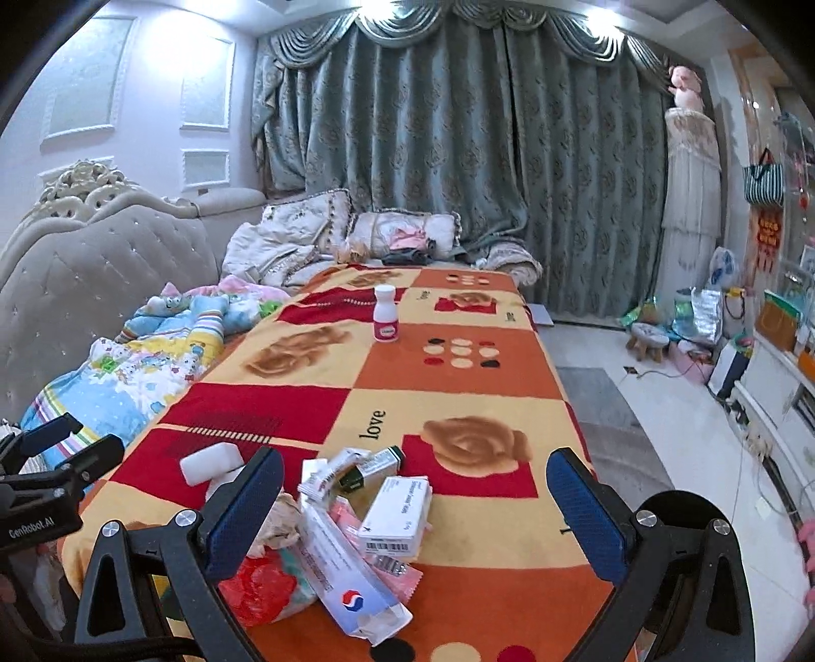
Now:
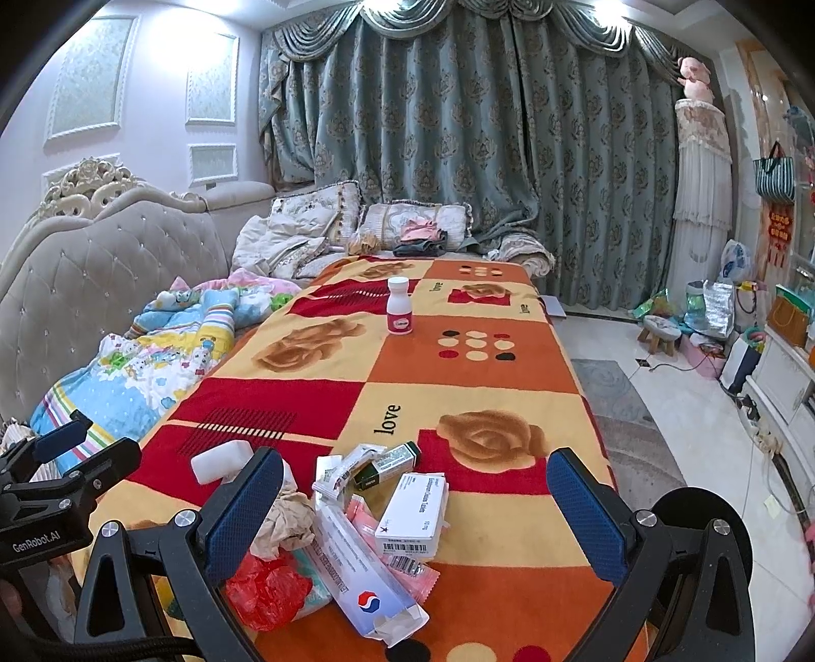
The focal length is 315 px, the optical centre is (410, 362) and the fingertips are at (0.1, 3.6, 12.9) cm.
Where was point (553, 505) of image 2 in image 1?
[546, 506]
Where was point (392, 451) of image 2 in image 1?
[377, 455]
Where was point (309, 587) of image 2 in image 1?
[294, 584]
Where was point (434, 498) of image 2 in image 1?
[416, 500]
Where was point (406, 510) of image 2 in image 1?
[388, 511]
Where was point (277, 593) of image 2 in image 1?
[262, 589]
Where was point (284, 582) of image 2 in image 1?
[270, 579]
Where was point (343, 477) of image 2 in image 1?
[328, 480]
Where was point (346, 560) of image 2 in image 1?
[330, 560]
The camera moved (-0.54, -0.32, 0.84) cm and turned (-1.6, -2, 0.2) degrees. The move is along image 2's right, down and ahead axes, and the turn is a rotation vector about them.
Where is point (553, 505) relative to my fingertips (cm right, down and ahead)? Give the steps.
Same point in image 1: (546, 506)
Lens distortion: too large to triangulate
Estimated depth: about 27.3 cm
Right of the camera: about 14.6 cm
Down from the camera: about 14.7 cm
Offset = (right, down, depth) - fingertips = (14.6, 14.7, 27.3) - (0.1, 3.6, 12.9) = (14.5, 11.1, 14.4) cm
Between the fingers? no
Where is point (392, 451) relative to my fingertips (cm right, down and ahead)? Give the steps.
Same point in image 1: (377, 455)
Lens distortion: small
With the camera's turn undone = (377, 455) rotated by (1.6, 2, -0.2) degrees = (389, 445)
Disparity in y = 445 - 451 = -6 px, too small to triangulate
Estimated depth: about 32.6 cm
Right of the camera: about -1.8 cm
Down from the camera: about 9.6 cm
Offset = (right, down, depth) - fingertips = (-1.8, 9.6, 32.6) - (0.1, 3.6, 12.9) = (-1.9, 6.0, 19.7) cm
Between the fingers? no
